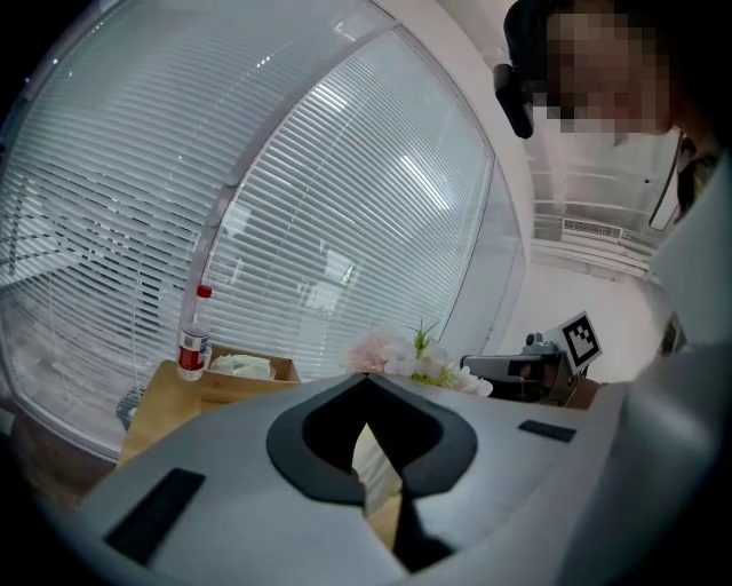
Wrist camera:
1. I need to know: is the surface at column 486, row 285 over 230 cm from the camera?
No
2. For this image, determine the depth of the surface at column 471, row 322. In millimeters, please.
About 1148 mm
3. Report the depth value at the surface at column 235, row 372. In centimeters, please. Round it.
About 31 cm
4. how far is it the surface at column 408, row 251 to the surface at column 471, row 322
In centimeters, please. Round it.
About 88 cm
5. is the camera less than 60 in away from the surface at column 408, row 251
Yes
